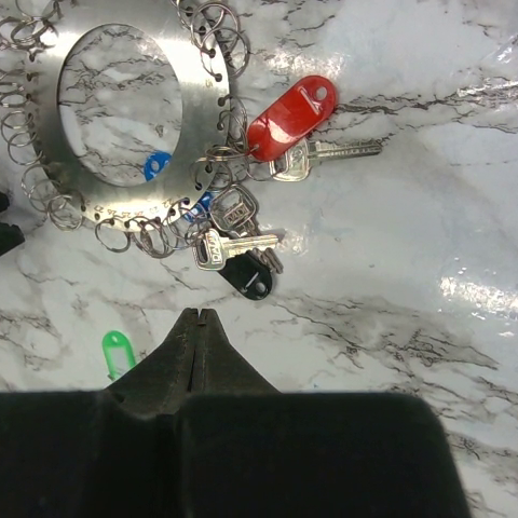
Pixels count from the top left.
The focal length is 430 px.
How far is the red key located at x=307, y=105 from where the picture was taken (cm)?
19.5 cm

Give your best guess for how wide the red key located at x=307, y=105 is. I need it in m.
0.022 m

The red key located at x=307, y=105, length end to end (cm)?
4.7 cm

